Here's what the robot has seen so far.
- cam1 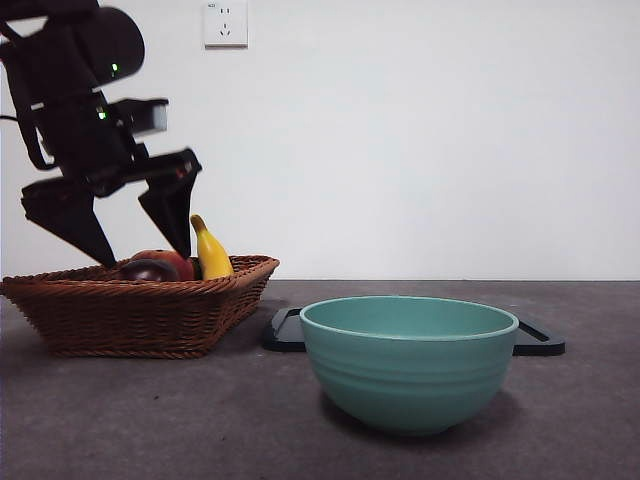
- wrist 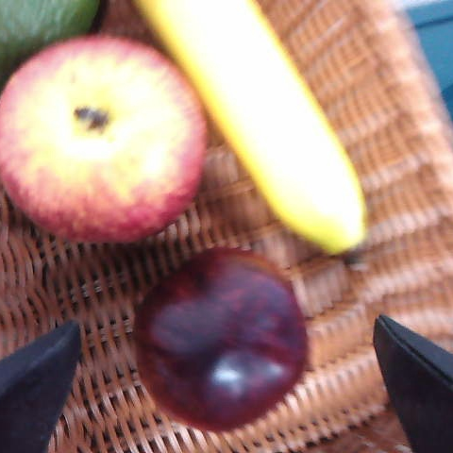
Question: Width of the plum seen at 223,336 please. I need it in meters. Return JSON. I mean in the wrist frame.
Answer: {"value_m": 0.058}

